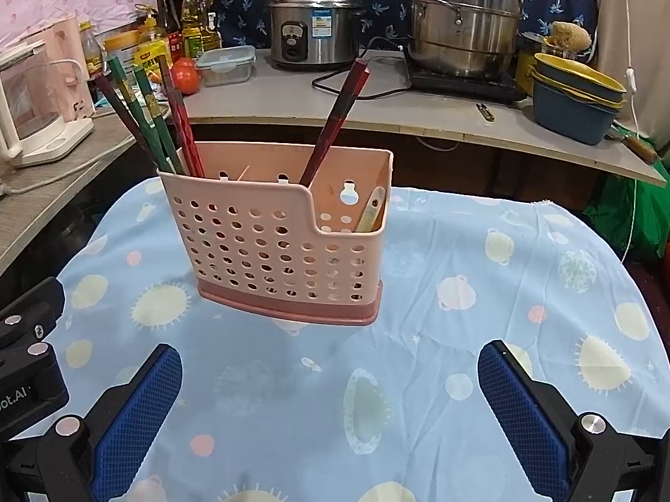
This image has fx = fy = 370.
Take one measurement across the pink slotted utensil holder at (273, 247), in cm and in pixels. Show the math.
Physical size ≈ 16.0 cm
Edge pixels: (267, 315), (277, 144)
Size in the image = √((277 - 267)² + (315 - 144)²) = 171 px
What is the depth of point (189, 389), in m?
0.282
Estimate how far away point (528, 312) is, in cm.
32.7
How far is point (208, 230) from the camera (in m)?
0.299
